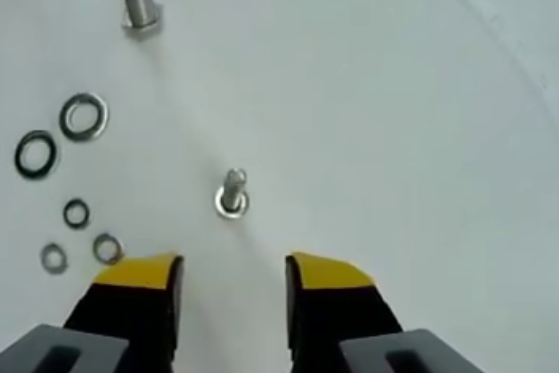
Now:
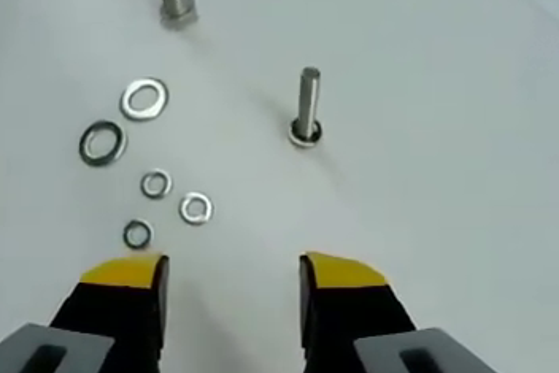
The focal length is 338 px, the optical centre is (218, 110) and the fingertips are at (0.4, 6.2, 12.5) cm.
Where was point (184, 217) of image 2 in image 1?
[97, 255]
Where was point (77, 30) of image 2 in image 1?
[39, 13]
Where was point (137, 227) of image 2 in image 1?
[55, 252]
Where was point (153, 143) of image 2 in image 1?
[84, 166]
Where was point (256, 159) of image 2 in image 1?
[178, 214]
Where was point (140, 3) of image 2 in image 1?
[107, 0]
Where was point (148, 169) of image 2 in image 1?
[74, 194]
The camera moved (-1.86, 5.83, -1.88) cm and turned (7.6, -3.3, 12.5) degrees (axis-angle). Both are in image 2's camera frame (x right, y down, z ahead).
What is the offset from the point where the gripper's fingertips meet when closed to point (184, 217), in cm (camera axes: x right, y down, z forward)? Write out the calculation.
In image 1: (97, 255)
Lens distortion: too large to triangulate
Depth ≈ 18.3 cm
Right of the camera ≈ -1.9 cm
Down from the camera ≈ 6.0 cm
Offset = (right, down, depth) − fingertips = (-1.9, 6.0, 18.3) − (0.4, 6.2, 12.5) = (-2.3, -0.2, 5.8) cm
Between the fingers? no
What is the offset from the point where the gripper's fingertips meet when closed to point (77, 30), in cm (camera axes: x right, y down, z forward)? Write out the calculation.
In image 1: (39, 13)
Lens distortion: noticeable, but triangulation still works here
With the camera's turn undone = (39, 13) rotated by (-7.6, 3.3, -12.5) degrees = (55, 98)
Parallax in y = 98 − 30 = 68 px
Pixels from centre = 98 − 110 = -12 px
Depth = (focal length × move down − pixels from centre × move ahead) ÷ parallax = (338 × 5.83 − (-12) × (-1.88)) ÷ 68 = (1970.54 − 22.56) ÷ 68 = 1947.98 ÷ 68 = 28.6 cm
Right of the camera ≈ -13.1 cm
Down from the camera ≈ -7.4 cm
Offset = (right, down, depth) − fingertips = (-13.1, -7.4, 28.6) − (0.4, 6.2, 12.5) = (-13.5, -13.6, 16.1) cm
Between the fingers? no
